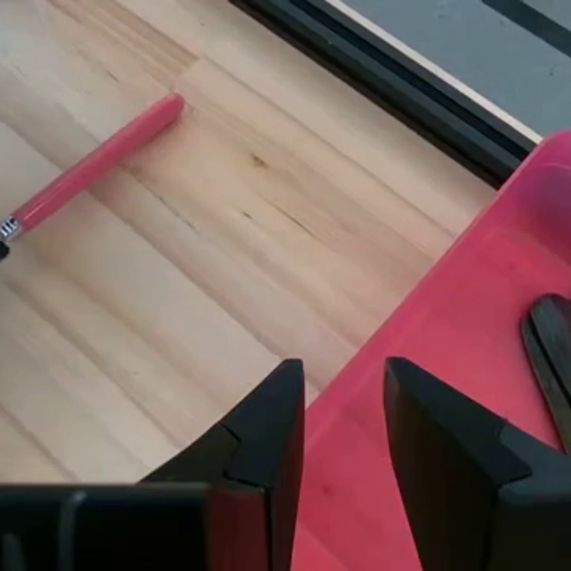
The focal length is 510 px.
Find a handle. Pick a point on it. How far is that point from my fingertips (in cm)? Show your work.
Where the fingertips would meet: at (351, 375), depth ≈ 10.9 cm
Handle: at (137, 134), depth ≈ 25.1 cm
Forward = object depth − fingertip depth = 25.1 − 10.9 = 14.2 cm
Right of the fingertips ≈ -9.1 cm
Down from the fingertips ≈ -9.4 cm
Distance = √(forward² + right² + down²) = √(14.2² + (-9.1)² + (-9.4)²) = 19.3 cm
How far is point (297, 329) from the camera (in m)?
0.230
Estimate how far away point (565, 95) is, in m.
1.259
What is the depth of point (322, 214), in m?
0.247
